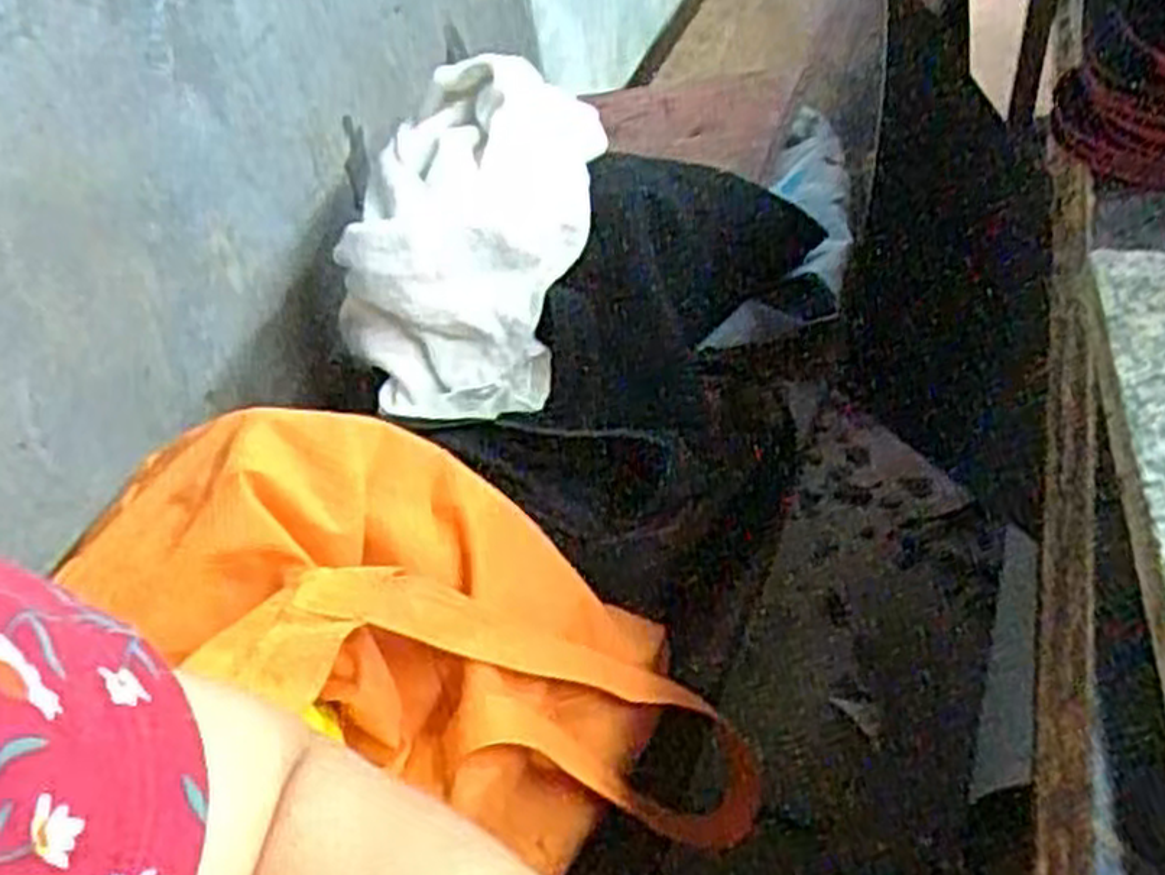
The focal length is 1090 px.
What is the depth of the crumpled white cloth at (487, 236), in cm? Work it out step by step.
Opposite edges: (508, 54), (416, 420)
True size ≈ 23.1 cm
Size in pixels = sqrt((508 - 416)^2 + (420 - 54)^2) = 377 px
Distance = focal length * true size / size in pixels = 1090 * 23.1 / 377 = 66.8 cm
